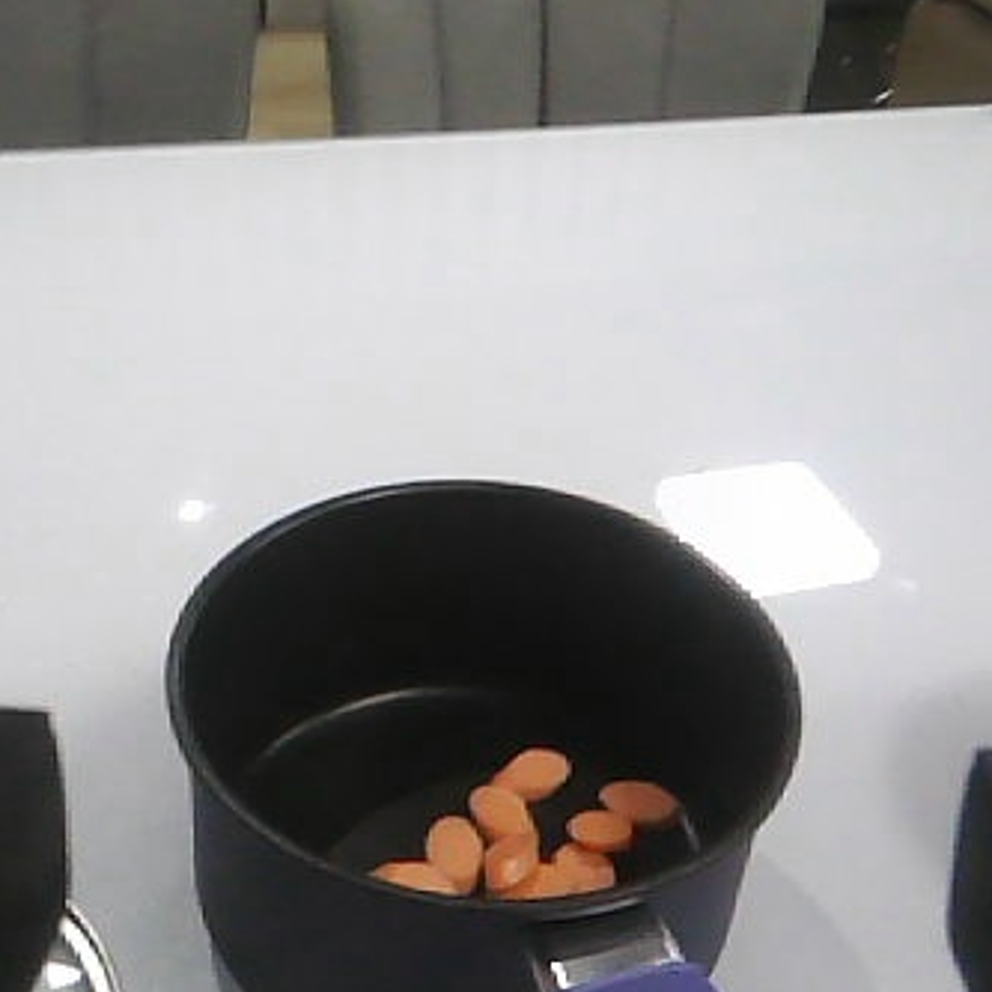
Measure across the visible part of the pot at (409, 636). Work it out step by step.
True span ≈ 14.6 cm
Edges: (210, 930), (747, 856)
Span in the image = sqrt((747 - 210)^2 + (930 - 856)^2) = 542 px
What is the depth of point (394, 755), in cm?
47.8
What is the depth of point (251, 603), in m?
0.434
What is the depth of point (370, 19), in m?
1.228
